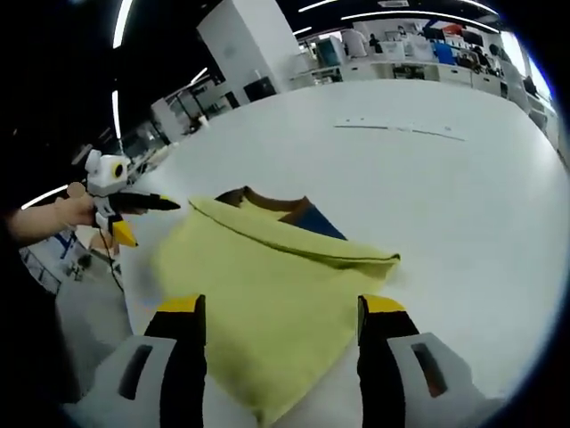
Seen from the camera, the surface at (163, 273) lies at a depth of 10 in.
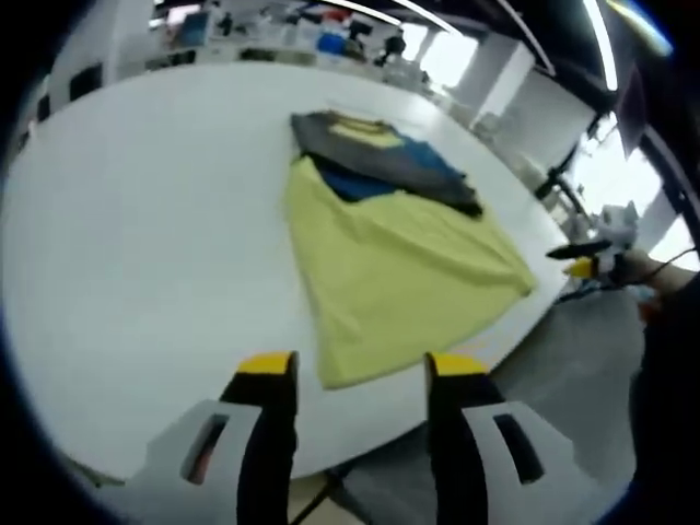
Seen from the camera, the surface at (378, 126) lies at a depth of 17 in.
